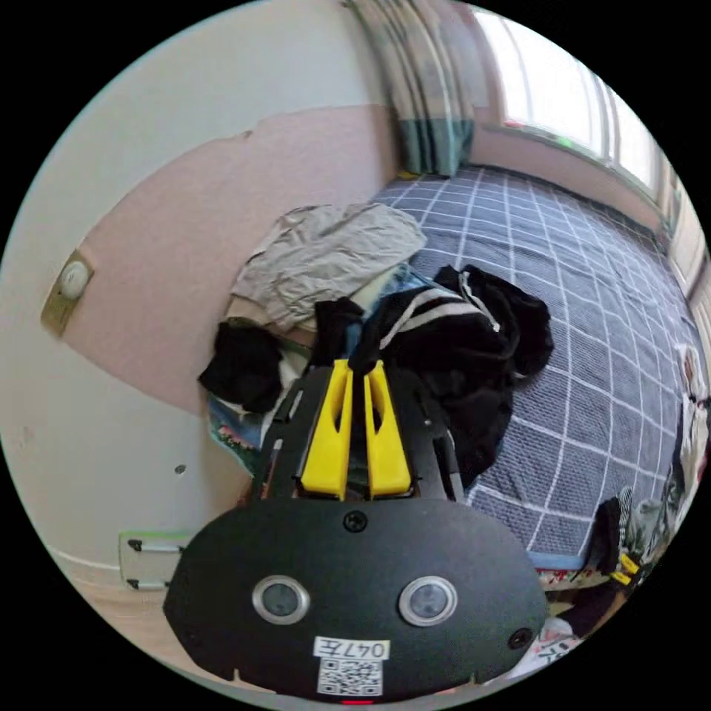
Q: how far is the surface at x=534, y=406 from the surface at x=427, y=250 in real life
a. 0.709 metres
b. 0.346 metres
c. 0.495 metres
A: c
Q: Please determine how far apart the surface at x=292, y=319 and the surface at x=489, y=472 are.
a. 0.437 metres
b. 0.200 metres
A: a
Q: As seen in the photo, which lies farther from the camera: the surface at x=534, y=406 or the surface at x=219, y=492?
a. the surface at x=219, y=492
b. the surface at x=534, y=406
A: a
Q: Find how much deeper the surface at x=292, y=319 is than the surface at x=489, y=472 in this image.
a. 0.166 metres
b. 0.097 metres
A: b
